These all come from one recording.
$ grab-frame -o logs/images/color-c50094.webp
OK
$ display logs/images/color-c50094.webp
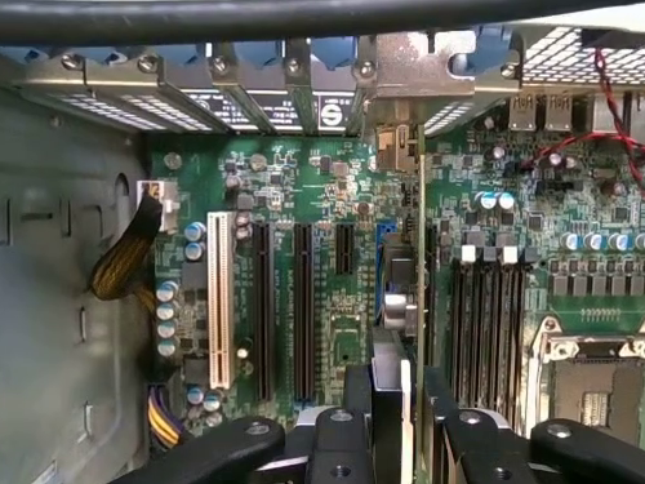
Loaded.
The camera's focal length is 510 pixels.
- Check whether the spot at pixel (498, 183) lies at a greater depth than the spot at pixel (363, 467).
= Yes
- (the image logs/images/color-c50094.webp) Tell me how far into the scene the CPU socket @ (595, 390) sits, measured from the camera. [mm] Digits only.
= 260
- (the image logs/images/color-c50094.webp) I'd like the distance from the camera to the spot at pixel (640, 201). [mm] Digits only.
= 254
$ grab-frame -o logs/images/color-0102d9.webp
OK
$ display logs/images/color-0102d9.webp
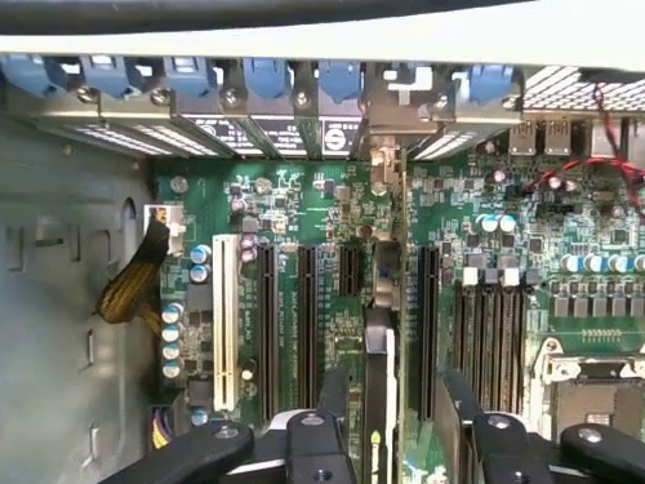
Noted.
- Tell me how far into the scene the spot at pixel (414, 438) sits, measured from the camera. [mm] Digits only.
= 265
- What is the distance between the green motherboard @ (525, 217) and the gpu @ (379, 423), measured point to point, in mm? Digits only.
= 133
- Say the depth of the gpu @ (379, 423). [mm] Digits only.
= 200
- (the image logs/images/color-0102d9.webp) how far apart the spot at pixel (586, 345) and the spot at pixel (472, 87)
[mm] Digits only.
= 184
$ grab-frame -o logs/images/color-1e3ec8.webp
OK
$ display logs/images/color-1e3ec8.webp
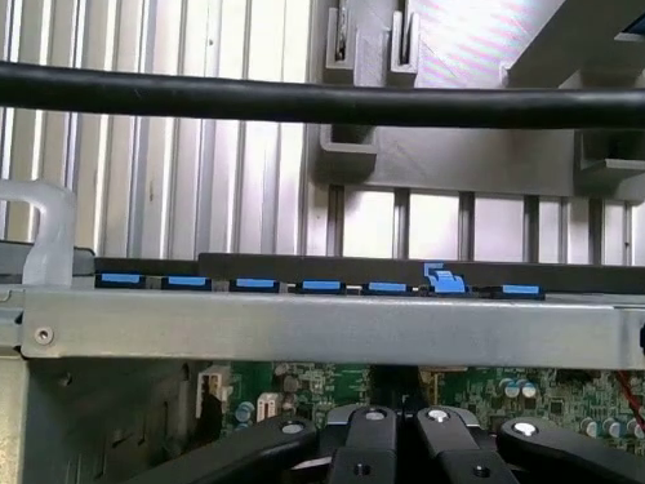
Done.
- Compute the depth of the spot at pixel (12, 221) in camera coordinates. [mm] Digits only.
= 312
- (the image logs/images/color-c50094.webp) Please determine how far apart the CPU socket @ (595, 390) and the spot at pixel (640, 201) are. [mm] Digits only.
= 103
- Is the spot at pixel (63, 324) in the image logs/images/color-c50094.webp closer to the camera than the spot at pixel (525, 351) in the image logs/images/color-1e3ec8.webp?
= No
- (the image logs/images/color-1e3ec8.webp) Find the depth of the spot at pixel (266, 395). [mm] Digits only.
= 276
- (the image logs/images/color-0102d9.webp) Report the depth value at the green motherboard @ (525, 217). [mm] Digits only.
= 259
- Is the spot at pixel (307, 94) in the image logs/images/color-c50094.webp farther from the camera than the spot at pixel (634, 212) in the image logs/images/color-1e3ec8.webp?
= No
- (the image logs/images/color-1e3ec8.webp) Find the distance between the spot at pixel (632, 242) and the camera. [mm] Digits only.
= 298
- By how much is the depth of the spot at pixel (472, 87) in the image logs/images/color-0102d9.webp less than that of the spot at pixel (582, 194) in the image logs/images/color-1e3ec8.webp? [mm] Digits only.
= 157
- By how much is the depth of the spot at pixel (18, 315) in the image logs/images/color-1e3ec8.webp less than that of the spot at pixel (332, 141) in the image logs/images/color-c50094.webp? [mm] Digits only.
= 119
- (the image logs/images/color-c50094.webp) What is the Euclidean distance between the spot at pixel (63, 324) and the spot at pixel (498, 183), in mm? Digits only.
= 205
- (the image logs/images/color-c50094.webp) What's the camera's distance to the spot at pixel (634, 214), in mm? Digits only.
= 254
